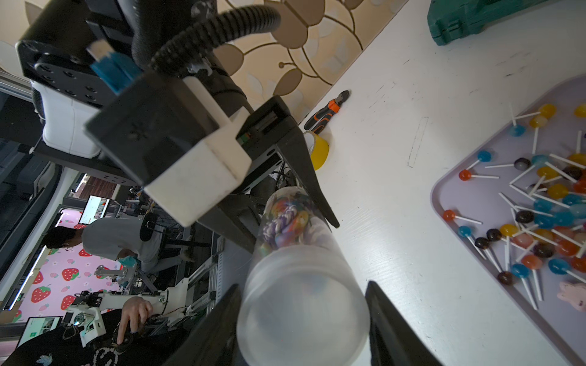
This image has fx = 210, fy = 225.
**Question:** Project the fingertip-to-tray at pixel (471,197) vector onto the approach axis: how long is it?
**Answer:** Approximately 17.7 centimetres.

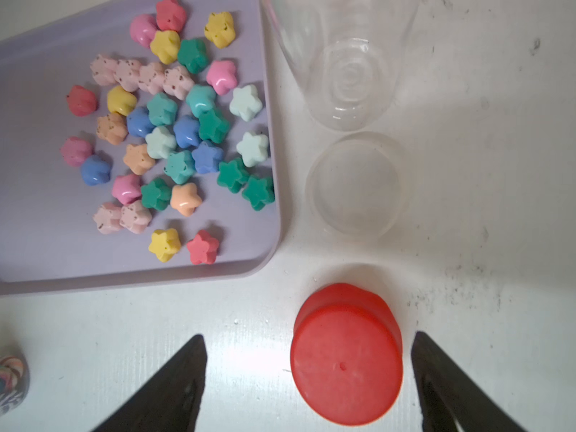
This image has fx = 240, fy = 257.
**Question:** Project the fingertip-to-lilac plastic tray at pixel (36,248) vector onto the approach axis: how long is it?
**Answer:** Approximately 11.7 centimetres.

